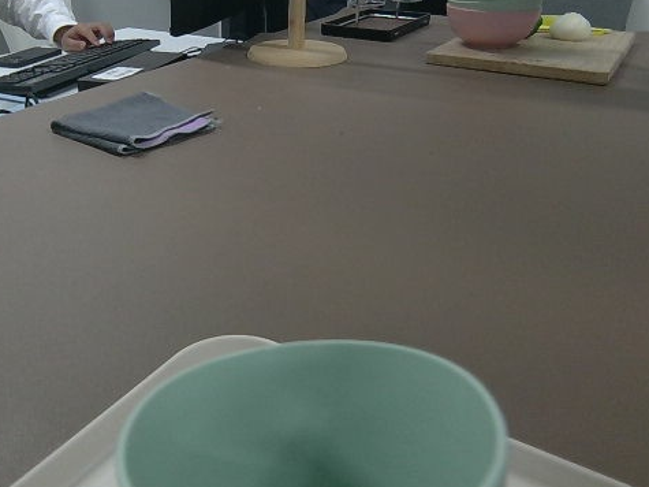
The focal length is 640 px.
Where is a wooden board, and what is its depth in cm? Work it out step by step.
Position in the image: (588, 62)
Endpoints: (426, 61), (623, 57)
Span in the image = √((623 - 426)² + (61 - 57)²) = 197 px
Real span ≈ 26.2 cm
Depth = focal length · real span / span in the image = 640 · 26.2 / 197 = 85.1 cm
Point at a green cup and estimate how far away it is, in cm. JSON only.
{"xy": [306, 424], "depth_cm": 18.2}
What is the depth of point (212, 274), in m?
0.391
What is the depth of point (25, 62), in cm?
136.5
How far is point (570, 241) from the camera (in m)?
0.427
